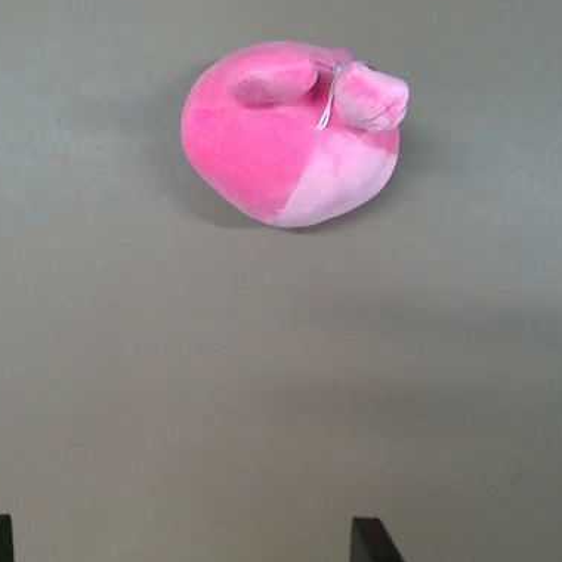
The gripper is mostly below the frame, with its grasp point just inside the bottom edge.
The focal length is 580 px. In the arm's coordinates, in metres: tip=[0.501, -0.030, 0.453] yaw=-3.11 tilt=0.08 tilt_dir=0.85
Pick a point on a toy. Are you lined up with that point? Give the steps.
Toy: pixel (289, 123)
Spot straight below the gripper: (232, 336)
Error right in the image ≈ 0.049 m
Error up in the image ≈ 0.177 m
Image right, in the arm's axes = (cos(yaw), sin(yaw)) = (cos(-3.11), sin(-3.11)) = (-1.000, -0.032)
Image up, in the arm's axes = (-sin(yaw), cos(yaw)) = (0.032, -1.000)
Move = error right × image right + error up × image up = 0.049 × (-1.000, -0.032) + 0.177 × (0.032, -1.000) = (-0.043, -0.179) m
Goal = tip + move = (0.501, -0.030) + (-0.043, -0.179) = (0.458, -0.209) m
Length of the move = √((-0.043)² + (-0.179)²) = 0.184 m
Lined up (within 0.02 m)? 0.184 ≥ 0.02, so no
